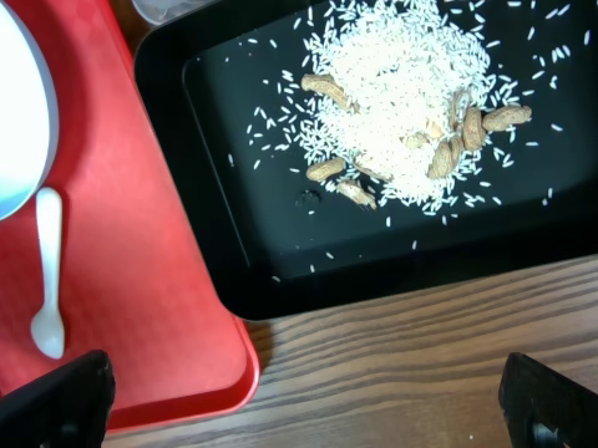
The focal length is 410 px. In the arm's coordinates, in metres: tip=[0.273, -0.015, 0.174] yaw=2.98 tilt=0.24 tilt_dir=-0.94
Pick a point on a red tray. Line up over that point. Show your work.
Red tray: pixel (142, 311)
Going straight down, the gripper lands at: (354, 205)
Gap right in the picture ~ -0.168 m
Gap up in the picture ~ -0.095 m
Picture right, in the arm's axes = (cos(yaw), sin(yaw)) = (cos(2.98), sin(2.98)) = (-0.987, 0.161)
Picture up, in the arm's axes = (-sin(yaw), cos(yaw)) = (-0.161, -0.987)
Move = gap right * picture right + gap up * picture up = -0.168 * (-0.987, 0.161) + (-0.095) * (-0.161, -0.987) = (0.181, 0.067) m
New position = tip + move = (0.273, -0.015) + (0.181, 0.067) = (0.454, 0.052) m
Length of the move = sqrt(0.181**2 + 0.067**2) = 0.193 m
Already lined up (within 0.02 m)? 0.193 >= 0.02, so no
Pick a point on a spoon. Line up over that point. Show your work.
Spoon: pixel (45, 324)
Going straight down, the gripper lands at: (354, 205)
Gap right in the picture ~ -0.260 m
Gap up in the picture ~ -0.114 m
Picture right, in the arm's axes = (cos(yaw), sin(yaw)) = (cos(2.98), sin(2.98)) = (-0.987, 0.161)
Picture up, in the arm's axes = (-sin(yaw), cos(yaw)) = (-0.161, -0.987)
Move = gap right * picture right + gap up * picture up = -0.260 * (-0.987, 0.161) + (-0.114) * (-0.161, -0.987) = (0.275, 0.071) m
New position = tip + move = (0.273, -0.015) + (0.275, 0.071) = (0.548, 0.056) m
Length of the move = sqrt(0.275**2 + 0.071**2) = 0.284 m
Already lined up (within 0.02 m)? 0.284 >= 0.02, so no
